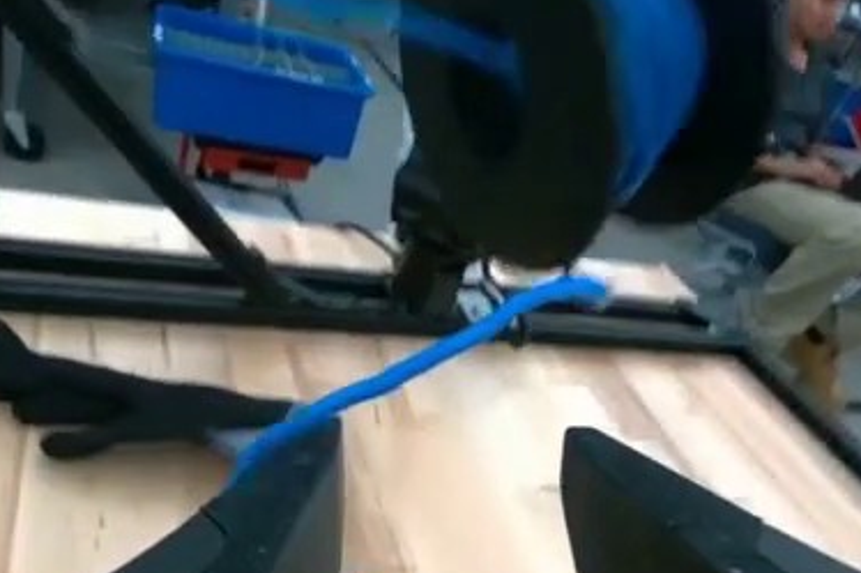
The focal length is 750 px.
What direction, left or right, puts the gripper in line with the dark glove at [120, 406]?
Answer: Left
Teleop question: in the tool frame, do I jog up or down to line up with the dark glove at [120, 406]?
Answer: Down
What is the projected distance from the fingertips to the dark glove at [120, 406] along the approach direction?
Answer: 304 millimetres
